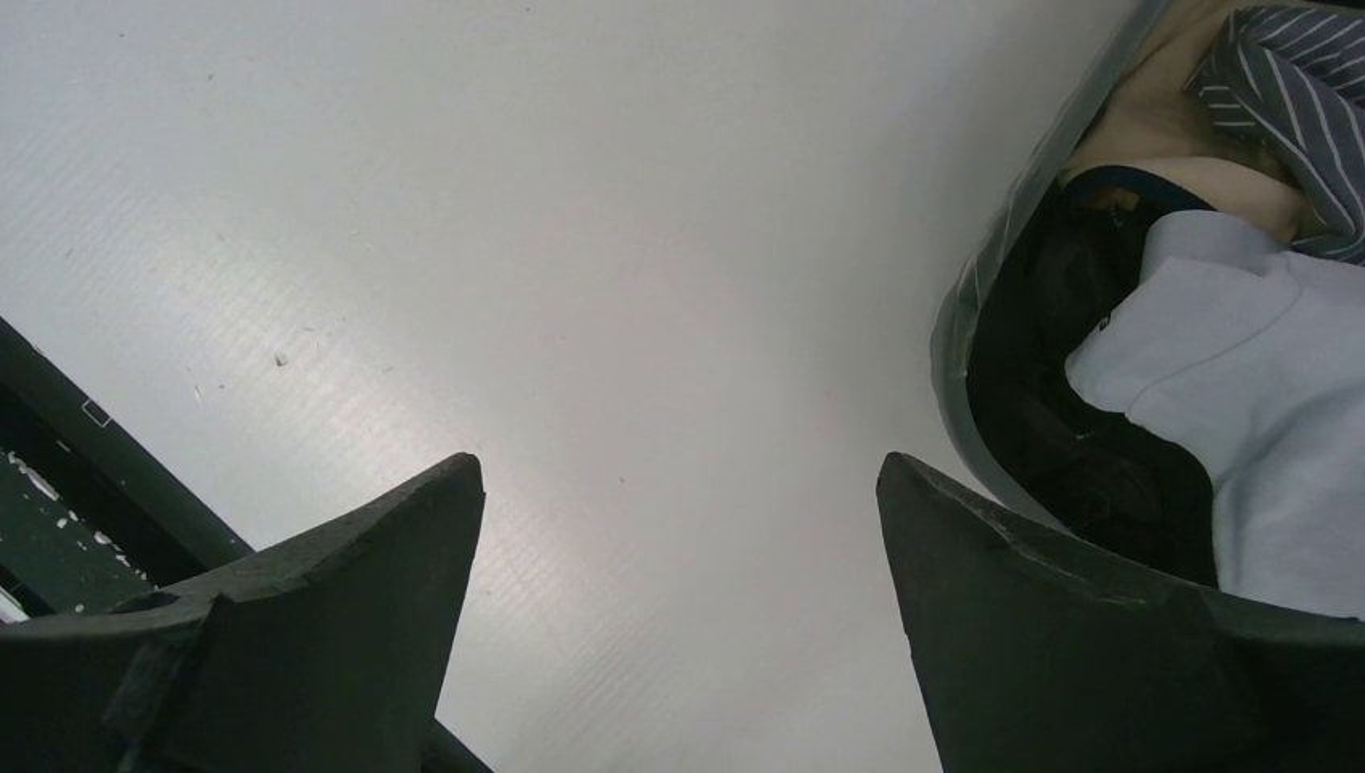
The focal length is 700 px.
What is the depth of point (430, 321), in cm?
29.2
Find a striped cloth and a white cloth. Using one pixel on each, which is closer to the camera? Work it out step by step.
Striped cloth: pixel (1277, 81), depth ≈ 22.9 cm
White cloth: pixel (1225, 355), depth ≈ 20.4 cm
Depths: 20.4 < 22.9
Closer: white cloth
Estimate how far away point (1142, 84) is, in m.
0.27
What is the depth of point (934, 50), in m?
0.28
